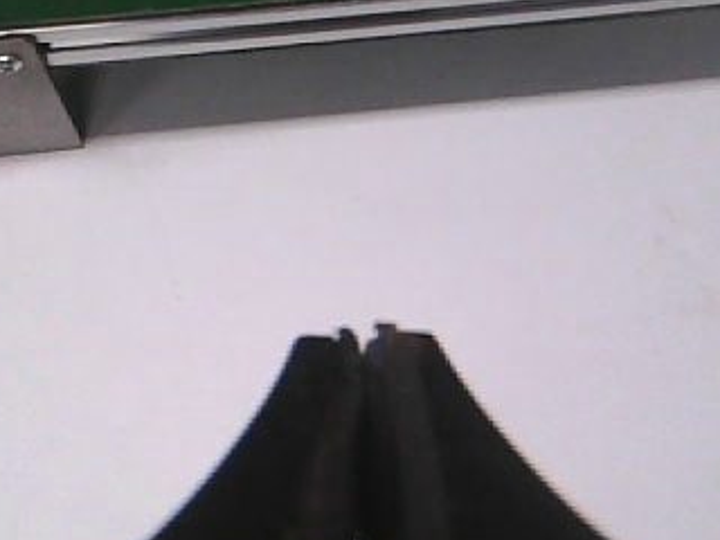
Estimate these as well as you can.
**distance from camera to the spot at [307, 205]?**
35.0 centimeters.

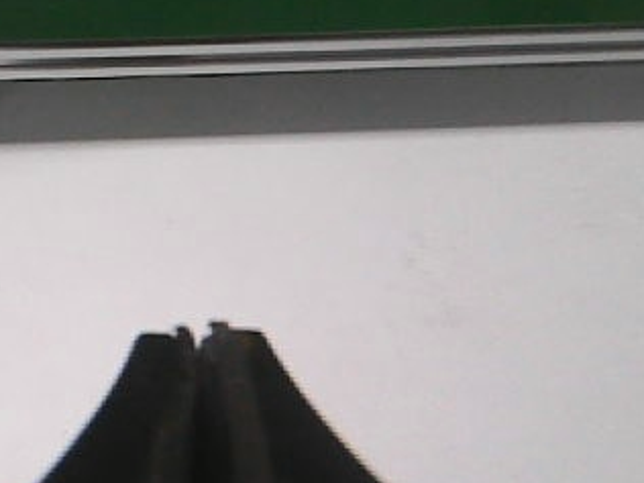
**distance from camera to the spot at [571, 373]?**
37.2 centimeters.

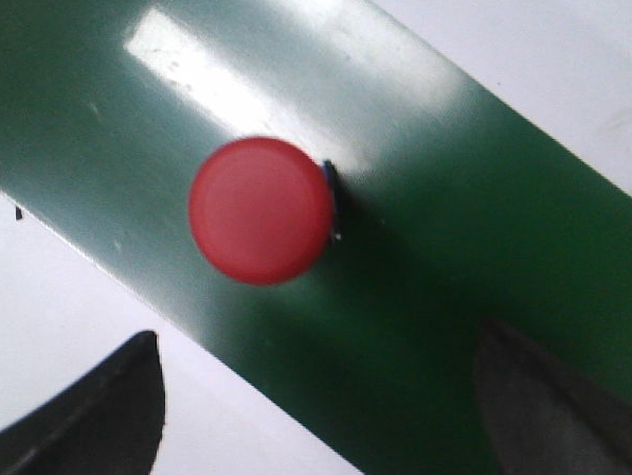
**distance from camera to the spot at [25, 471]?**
6.6 centimeters.

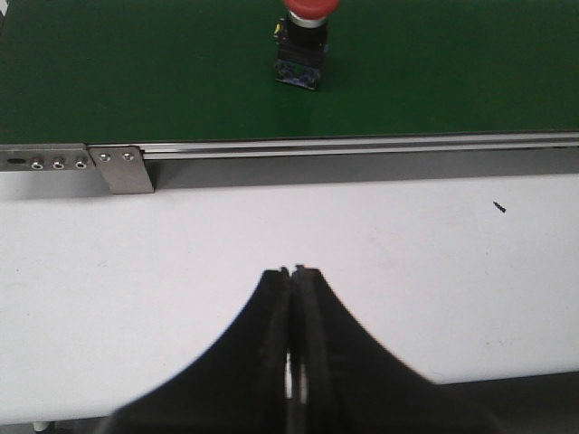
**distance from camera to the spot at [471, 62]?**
37.9 centimeters.

